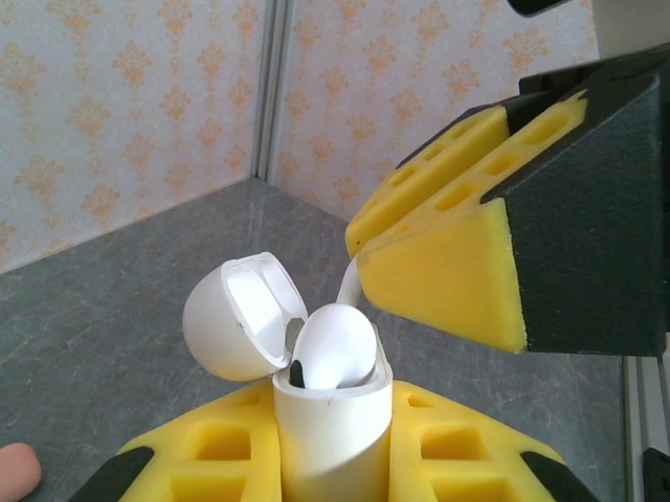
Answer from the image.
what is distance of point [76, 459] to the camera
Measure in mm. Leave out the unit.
344

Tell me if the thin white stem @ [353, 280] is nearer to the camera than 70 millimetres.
No.

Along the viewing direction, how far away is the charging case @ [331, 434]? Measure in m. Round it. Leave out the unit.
0.06

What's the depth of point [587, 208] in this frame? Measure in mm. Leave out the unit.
79

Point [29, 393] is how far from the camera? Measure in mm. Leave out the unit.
381

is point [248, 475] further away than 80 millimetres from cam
No.

